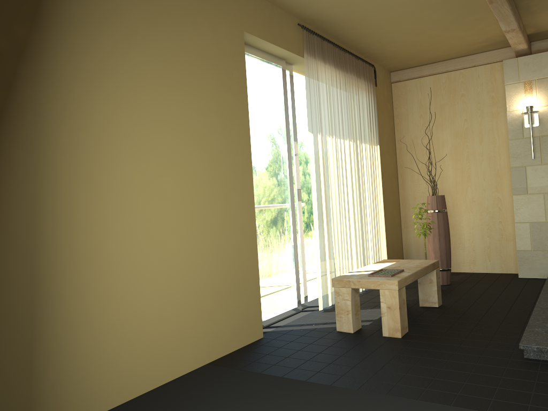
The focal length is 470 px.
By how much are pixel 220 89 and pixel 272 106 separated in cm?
93

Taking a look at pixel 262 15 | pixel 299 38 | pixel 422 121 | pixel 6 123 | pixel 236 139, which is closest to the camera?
pixel 6 123

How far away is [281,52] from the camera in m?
4.14

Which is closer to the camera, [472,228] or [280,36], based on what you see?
[280,36]

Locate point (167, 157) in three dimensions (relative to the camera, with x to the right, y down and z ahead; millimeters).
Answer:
(-642, -245, 2854)

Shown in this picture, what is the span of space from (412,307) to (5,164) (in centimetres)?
339

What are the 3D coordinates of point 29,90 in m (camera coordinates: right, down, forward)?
(-1.11, -0.49, 2.16)

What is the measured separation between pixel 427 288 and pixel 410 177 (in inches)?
92.6

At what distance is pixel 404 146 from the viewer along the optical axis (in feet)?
20.5

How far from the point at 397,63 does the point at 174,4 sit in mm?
3709

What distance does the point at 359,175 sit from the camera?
16.9 feet

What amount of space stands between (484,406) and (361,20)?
3478 mm

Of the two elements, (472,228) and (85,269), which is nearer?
(85,269)

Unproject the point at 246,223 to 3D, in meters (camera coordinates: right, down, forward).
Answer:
(-0.20, 0.19, 3.48)

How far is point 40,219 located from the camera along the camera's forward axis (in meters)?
2.17

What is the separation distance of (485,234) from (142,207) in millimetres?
4521

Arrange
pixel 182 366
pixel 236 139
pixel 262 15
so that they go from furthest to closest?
pixel 262 15 → pixel 236 139 → pixel 182 366

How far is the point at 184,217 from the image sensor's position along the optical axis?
2.94 meters

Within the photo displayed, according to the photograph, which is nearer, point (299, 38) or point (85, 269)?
point (85, 269)

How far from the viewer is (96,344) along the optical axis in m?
2.37

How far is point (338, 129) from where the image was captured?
477 centimetres

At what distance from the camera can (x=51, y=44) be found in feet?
7.45

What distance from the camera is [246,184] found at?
3.50 metres
